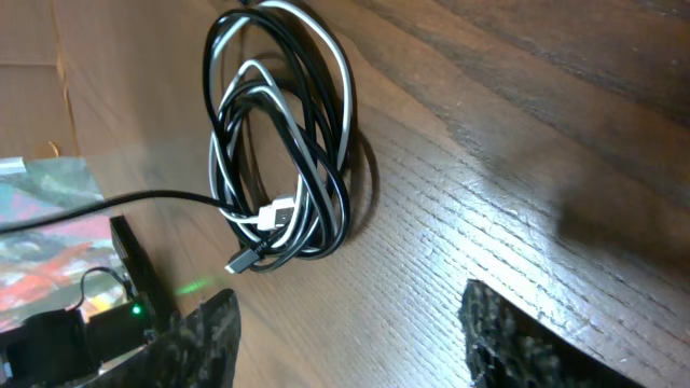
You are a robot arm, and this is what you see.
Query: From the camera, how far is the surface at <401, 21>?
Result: about 12.4 centimeters
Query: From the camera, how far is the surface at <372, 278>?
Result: about 16.5 centimeters
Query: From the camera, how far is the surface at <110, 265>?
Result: about 108.4 centimeters
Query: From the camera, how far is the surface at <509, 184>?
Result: about 10.9 centimeters
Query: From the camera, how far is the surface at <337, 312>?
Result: about 19.3 centimeters
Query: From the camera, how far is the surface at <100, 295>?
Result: about 112.0 centimeters
